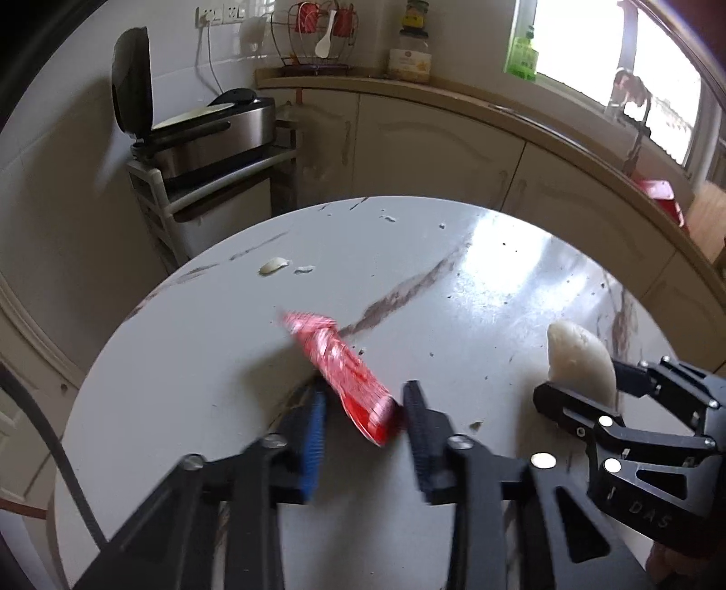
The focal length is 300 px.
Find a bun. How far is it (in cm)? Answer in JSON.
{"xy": [580, 358], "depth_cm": 12.3}
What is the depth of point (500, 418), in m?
0.15
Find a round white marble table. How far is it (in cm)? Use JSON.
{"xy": [453, 272], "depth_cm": 22.7}
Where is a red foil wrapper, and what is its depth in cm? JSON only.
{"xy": [344, 372], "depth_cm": 12.5}
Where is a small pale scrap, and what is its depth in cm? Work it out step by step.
Position in the image: (274, 264)
Opposite edges: (258, 273), (285, 259)
Size in pixels = sqrt((285 - 258)**2 + (273 - 259)**2) = 30 px
Real size ~ 2.3 cm
Depth = focal length * real size / size in pixels = 300 * 2.3 / 30 = 23.0 cm
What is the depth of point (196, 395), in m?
0.14
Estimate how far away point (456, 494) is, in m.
0.07
